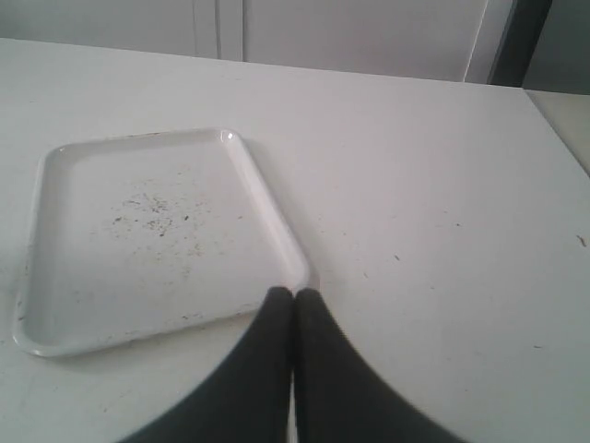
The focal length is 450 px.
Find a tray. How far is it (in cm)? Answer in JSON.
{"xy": [56, 304], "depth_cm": 31.7}
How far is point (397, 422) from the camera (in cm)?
6.4
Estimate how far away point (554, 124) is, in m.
0.576
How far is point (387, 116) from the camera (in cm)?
57.3
